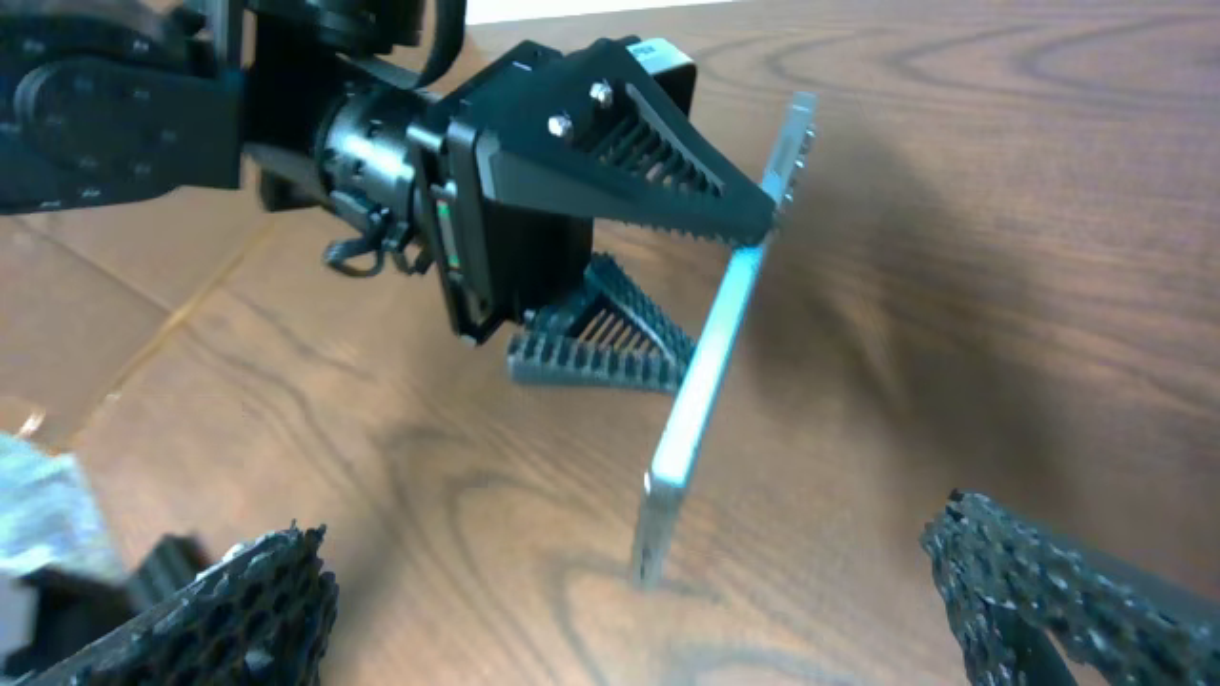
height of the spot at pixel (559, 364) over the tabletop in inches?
Roughly 6.6 inches
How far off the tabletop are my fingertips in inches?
Roughly 9.7 inches
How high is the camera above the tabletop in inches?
Roughly 13.2 inches
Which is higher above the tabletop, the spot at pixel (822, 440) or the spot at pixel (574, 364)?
The spot at pixel (574, 364)
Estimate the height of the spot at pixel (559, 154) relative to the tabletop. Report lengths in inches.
Roughly 9.7 inches
